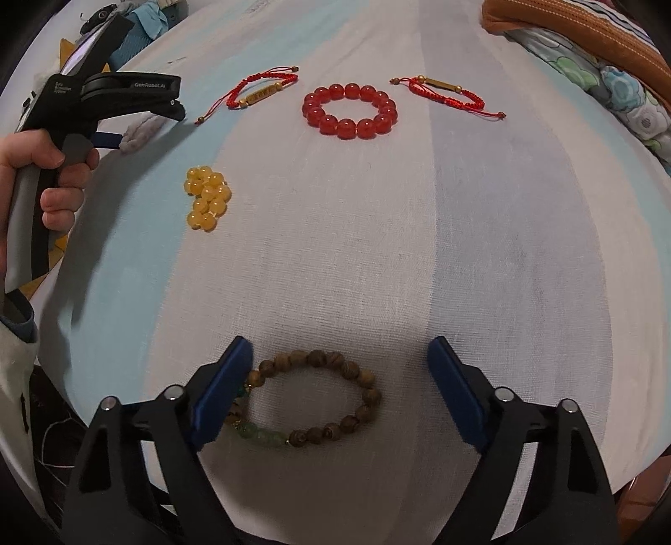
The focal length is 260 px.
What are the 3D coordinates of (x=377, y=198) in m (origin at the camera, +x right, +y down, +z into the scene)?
(0.019, -0.042, 0.139)

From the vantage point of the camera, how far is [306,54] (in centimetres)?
23.8

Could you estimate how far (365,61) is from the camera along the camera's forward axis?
217mm

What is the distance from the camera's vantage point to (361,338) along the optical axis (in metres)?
0.113

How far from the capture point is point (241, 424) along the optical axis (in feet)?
0.315

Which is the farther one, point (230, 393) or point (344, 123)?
point (344, 123)

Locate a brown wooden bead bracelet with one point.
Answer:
(313, 401)

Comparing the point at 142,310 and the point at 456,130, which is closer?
the point at 142,310

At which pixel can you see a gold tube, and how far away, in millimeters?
(260, 92), 175 millimeters

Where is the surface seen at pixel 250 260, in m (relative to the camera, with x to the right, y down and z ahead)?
(-0.048, -0.007, 0.129)

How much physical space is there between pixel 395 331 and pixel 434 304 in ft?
0.076

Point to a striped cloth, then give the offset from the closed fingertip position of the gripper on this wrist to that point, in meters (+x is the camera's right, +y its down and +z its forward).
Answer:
[378,260], offset (0.016, -0.043, -0.004)

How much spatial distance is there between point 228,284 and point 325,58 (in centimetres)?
28.3

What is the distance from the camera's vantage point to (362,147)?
0.154m

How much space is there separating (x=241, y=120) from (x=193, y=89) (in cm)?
15.8

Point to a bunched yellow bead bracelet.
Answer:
[206,197]

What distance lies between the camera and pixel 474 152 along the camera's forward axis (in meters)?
0.152

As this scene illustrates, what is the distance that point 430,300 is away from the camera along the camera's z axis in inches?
4.63

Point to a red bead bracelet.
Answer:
(349,110)

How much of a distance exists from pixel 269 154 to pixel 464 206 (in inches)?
5.05

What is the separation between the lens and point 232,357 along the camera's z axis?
0.292 feet
